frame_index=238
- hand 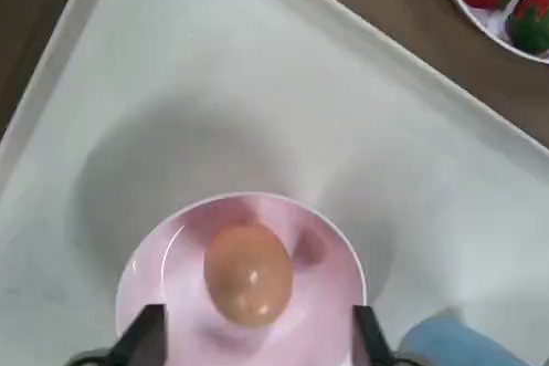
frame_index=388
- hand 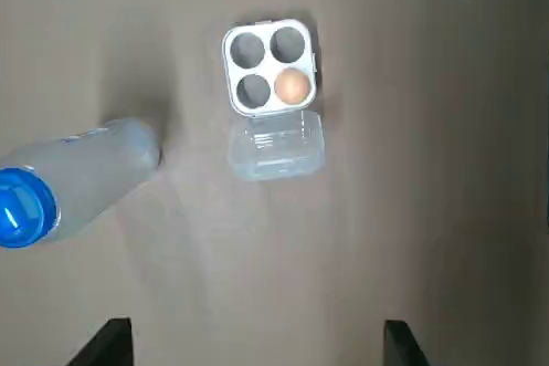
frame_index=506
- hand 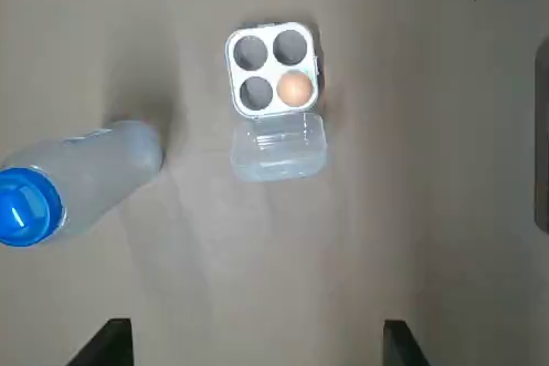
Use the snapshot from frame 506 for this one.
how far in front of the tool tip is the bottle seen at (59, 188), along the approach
Roughly 187 mm

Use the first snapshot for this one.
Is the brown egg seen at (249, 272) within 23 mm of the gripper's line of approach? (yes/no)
Yes

